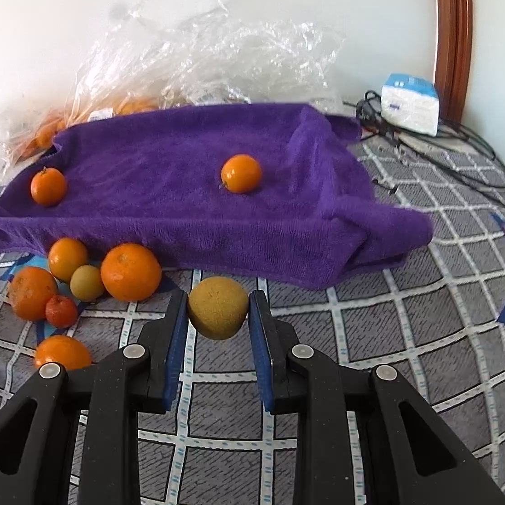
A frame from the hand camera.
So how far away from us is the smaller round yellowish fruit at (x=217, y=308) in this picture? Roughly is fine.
~11cm

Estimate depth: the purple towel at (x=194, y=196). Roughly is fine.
~24cm

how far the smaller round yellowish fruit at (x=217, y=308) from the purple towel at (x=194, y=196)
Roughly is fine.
~15cm

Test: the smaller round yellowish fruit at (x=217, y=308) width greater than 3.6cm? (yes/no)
no

